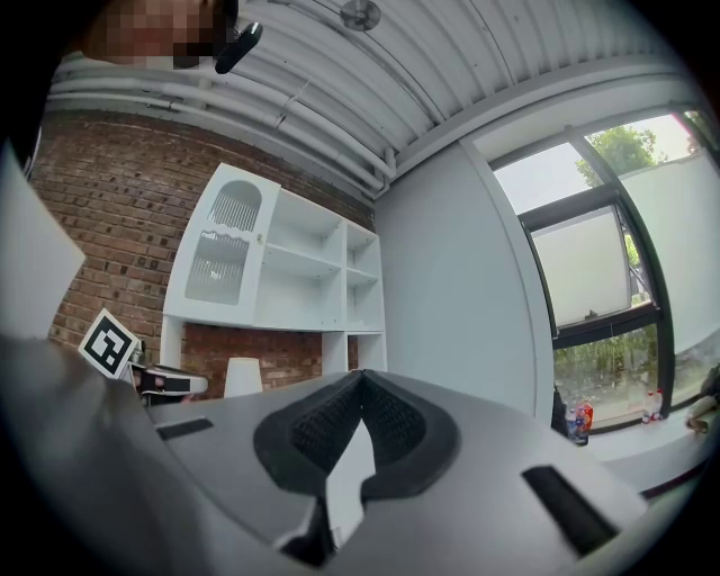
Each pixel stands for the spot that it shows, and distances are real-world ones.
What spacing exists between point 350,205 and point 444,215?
2.902 ft

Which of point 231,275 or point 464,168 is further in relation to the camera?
point 464,168

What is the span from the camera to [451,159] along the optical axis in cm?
114.6

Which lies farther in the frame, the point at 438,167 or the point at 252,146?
the point at 438,167

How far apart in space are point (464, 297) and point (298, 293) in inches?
38.84

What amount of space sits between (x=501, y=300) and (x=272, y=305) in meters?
1.240

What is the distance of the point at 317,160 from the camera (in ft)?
3.827

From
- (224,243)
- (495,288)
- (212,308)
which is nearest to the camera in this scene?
(212,308)

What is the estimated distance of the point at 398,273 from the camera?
4.378 ft

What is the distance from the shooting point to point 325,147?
1053 millimetres

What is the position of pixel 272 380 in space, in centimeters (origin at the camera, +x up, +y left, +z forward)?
(-49.7, 47.6, 77.4)

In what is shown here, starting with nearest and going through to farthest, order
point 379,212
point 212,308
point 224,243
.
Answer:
point 212,308 → point 224,243 → point 379,212

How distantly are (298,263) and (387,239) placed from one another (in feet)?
3.091

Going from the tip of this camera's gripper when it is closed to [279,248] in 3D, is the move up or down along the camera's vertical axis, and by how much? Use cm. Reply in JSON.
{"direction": "up", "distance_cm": 22.0}

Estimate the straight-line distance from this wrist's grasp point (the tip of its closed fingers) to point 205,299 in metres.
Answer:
0.609

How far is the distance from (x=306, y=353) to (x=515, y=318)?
47.01 inches

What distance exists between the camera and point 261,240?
1.968 feet

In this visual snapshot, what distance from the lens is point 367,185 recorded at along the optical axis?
1499 mm

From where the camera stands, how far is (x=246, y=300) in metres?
0.521

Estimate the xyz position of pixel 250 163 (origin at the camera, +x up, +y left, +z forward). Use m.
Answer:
(0.894, 0.810, 0.933)

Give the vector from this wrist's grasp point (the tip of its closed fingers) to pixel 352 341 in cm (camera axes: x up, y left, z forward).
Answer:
(-32.7, 6.1, 104.9)

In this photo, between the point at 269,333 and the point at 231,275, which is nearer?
the point at 231,275

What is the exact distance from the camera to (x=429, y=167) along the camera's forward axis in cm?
131.1

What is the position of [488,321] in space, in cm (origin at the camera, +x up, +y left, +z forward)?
(-19.1, -71.0, 81.7)

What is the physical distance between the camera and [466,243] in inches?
38.96

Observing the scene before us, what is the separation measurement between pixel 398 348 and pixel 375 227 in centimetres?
116.6

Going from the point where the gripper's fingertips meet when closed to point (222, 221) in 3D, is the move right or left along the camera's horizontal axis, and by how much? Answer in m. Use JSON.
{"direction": "left", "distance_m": 0.524}
